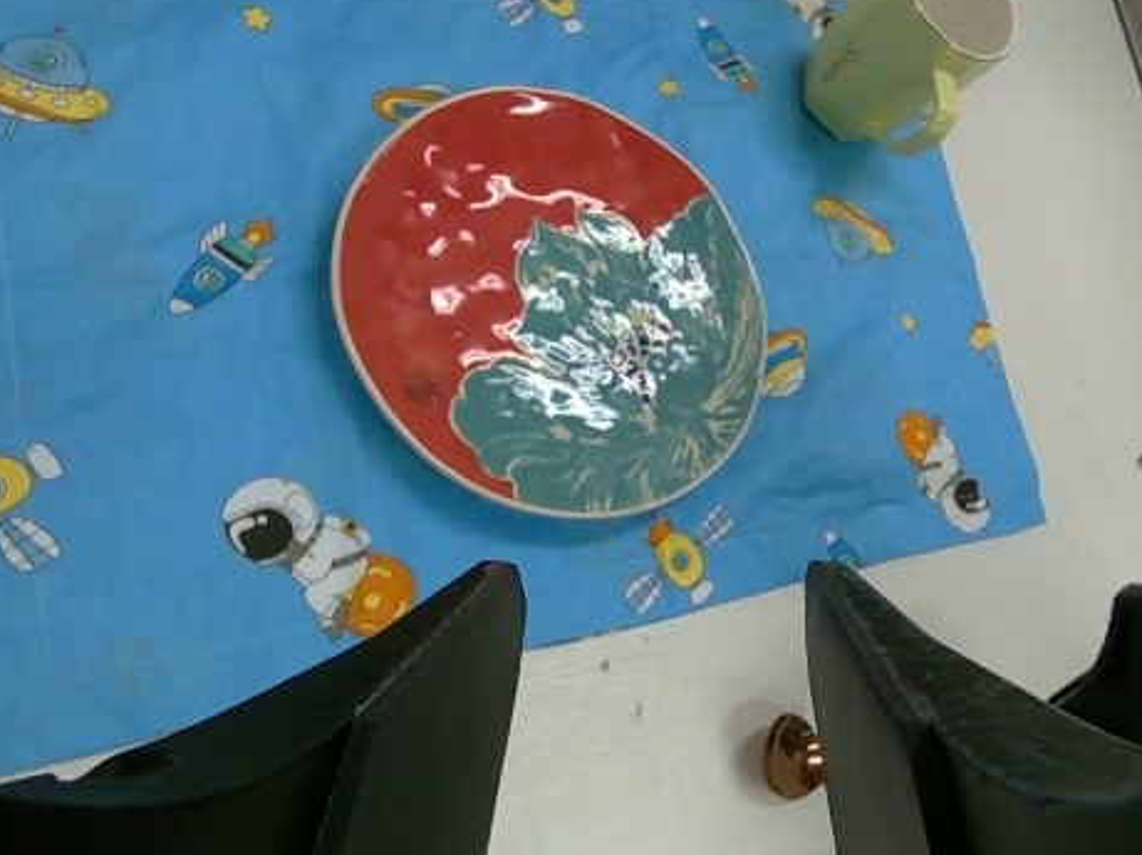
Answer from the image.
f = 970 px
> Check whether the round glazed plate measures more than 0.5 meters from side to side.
No.
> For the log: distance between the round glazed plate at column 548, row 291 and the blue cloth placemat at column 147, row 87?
0.189 meters.
